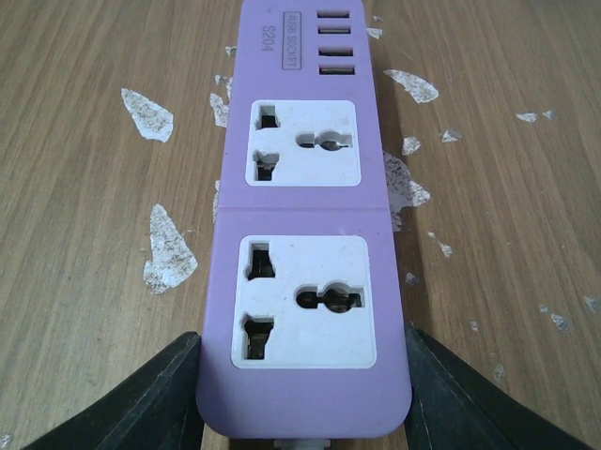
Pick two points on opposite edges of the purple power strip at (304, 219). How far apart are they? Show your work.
True size ≈ 4.7 cm
Edge pixels: (217, 219), (390, 219)
Size in the image = 390 − 217 = 173 px
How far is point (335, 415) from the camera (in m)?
0.079
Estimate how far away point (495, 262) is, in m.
0.131
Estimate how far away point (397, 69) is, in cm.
17.3
